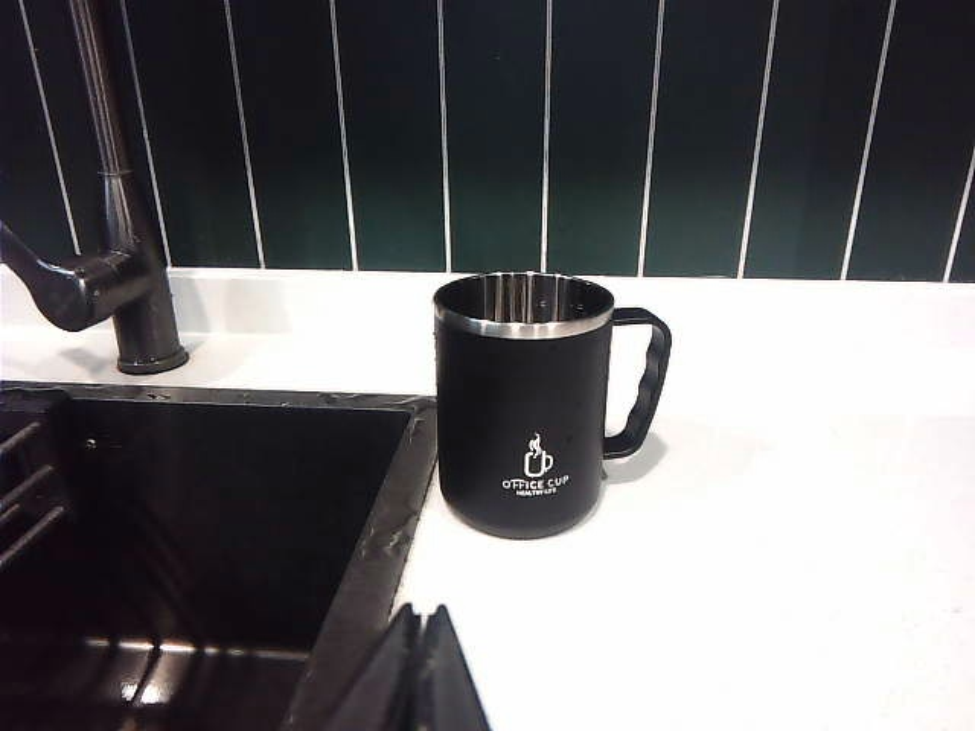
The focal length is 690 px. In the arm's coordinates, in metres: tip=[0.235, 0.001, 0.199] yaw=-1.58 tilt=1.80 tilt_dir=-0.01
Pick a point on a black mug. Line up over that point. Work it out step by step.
Black mug: pixel (524, 407)
Going straight down, the gripper lands: below the picture
Gap right in the picture ≈ 0.018 m
Gap up in the picture ≈ 0.199 m
Picture right, in the arm's axes = (cos(yaw), sin(yaw)) = (cos(-1.58), sin(-1.58)) = (-0.009, -1.000)
Picture up, in the arm's axes = (-sin(yaw), cos(yaw)) = (1.000, -0.009)
Move = gap right · picture right + gap up · picture up = 0.018 · (-0.009, -1.000) + 0.199 · (1.000, -0.009) = (0.199, -0.020) m
Target = tip + move = (0.235, 0.001) + (0.199, -0.020) = (0.434, -0.019) m
Distance to move = √(0.199² + (-0.020)²) = 0.200 m
Lined up to begin with (within 0.02 m)? 0.200 ≥ 0.02, so no
